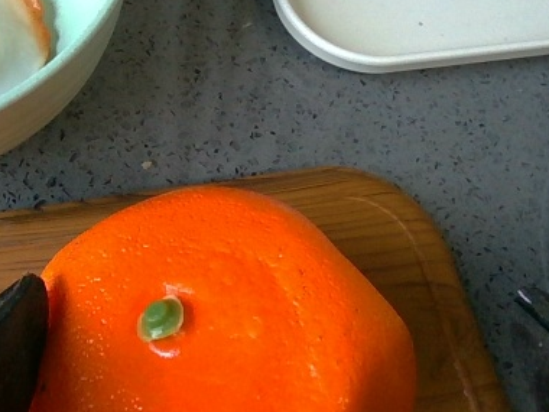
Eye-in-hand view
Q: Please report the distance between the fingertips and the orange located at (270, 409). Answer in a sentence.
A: From the fingertips, the distance to the orange located at (270, 409) comes to 0.8 inches.
